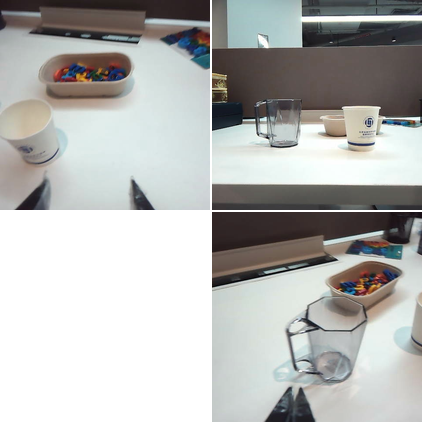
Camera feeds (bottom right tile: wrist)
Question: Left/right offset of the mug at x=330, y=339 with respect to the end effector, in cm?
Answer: Right: 2.5cm.

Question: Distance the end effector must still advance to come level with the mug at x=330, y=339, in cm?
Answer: Approx. 14.9cm.

